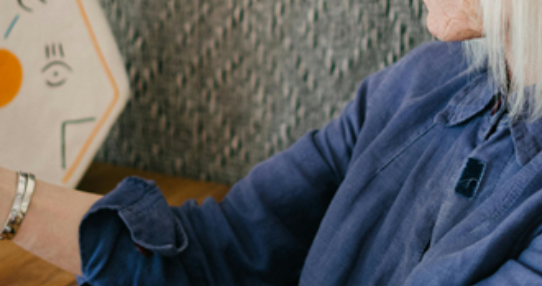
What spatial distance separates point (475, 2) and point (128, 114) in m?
0.78

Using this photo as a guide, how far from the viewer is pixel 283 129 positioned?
1356mm

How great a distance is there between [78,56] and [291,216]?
0.43 m

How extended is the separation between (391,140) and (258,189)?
0.61ft

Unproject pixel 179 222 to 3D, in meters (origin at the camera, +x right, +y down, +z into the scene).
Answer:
(-0.10, 0.09, 1.06)

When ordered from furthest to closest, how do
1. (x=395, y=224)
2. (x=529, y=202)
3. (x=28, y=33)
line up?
(x=28, y=33) > (x=395, y=224) > (x=529, y=202)

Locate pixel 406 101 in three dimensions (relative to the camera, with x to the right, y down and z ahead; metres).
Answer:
(0.15, -0.05, 1.00)

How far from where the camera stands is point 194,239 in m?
1.06

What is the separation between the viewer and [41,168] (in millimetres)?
1300

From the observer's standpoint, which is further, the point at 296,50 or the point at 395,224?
the point at 296,50

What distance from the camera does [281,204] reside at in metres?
1.08

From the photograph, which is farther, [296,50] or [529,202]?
[296,50]

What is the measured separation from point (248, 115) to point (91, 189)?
0.27 metres

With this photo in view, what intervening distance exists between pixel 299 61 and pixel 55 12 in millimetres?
351

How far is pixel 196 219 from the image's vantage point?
108cm

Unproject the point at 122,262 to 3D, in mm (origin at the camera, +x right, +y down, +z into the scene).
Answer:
(-165, 132, 1019)

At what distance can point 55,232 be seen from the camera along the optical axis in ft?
3.43

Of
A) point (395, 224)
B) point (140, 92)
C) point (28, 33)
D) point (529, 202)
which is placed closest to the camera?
point (529, 202)

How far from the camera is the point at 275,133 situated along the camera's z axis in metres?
1.37

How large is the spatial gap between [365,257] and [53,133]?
54 cm

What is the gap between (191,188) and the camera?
141 cm

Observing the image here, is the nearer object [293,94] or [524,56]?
[524,56]

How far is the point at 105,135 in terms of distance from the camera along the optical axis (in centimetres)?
135
